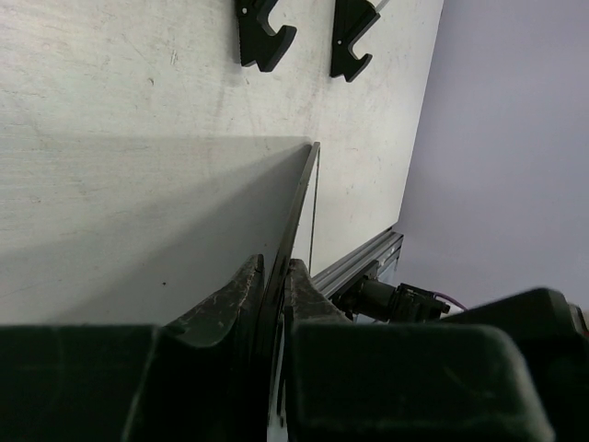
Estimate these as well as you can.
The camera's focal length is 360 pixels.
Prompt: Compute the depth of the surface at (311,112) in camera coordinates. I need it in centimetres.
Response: approx. 34 centimetres

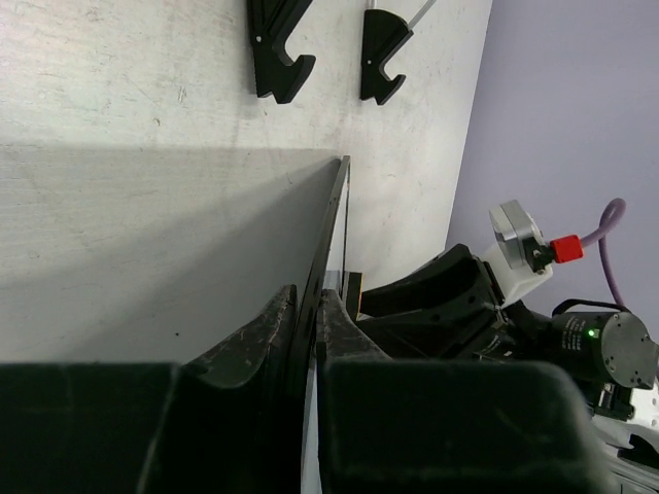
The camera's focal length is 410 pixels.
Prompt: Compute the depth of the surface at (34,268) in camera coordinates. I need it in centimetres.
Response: approx. 16 centimetres

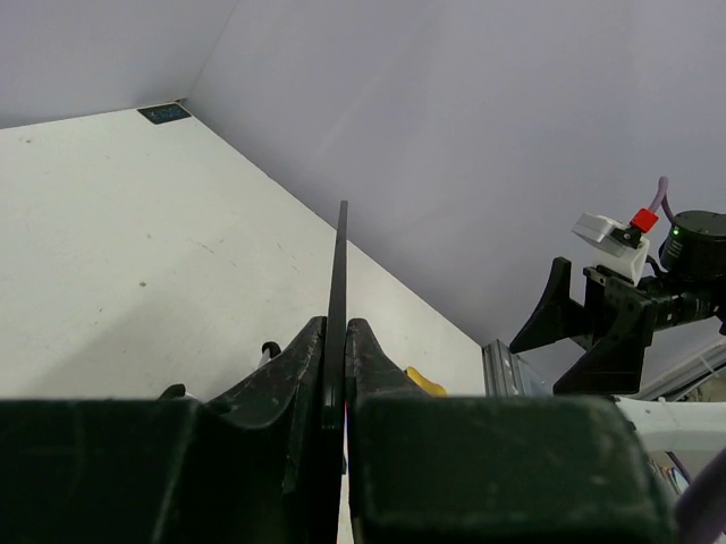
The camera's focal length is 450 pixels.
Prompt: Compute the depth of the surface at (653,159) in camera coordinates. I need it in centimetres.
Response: approx. 70 centimetres

